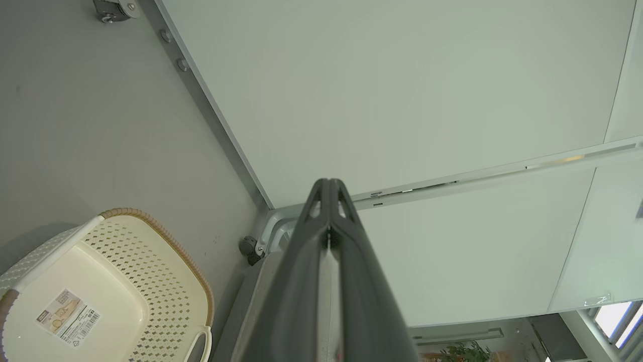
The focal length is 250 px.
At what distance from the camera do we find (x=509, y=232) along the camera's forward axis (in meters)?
0.945

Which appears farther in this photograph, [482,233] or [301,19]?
[482,233]

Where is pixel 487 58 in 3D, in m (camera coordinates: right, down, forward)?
(0.431, -0.300, 0.624)

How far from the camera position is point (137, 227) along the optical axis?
0.398m

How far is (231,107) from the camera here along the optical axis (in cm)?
76.0

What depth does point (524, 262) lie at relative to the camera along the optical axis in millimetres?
1031

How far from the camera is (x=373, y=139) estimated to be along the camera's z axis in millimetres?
781

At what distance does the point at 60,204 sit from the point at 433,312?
5.094 feet

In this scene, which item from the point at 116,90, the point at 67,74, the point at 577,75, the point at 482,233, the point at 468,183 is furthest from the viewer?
the point at 482,233

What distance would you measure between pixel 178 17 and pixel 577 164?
1266 mm

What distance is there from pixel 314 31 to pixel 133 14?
41.8cm

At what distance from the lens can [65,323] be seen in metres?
0.359

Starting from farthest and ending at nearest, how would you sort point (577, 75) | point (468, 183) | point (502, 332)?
point (502, 332) > point (468, 183) > point (577, 75)

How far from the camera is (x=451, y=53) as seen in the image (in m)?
0.626

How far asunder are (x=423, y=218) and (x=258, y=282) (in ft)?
2.102

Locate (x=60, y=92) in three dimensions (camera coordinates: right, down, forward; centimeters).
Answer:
(-48.4, -15.0, 42.7)

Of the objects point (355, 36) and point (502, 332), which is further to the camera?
point (502, 332)

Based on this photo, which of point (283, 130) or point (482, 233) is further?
point (482, 233)

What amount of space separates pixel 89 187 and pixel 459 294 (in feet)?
4.819

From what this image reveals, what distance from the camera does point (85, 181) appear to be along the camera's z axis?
17.46 inches

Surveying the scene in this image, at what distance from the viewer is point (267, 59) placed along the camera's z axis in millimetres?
672

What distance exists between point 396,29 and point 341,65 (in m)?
0.159

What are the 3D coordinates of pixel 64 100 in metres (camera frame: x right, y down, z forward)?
(-0.481, -0.137, 0.432)
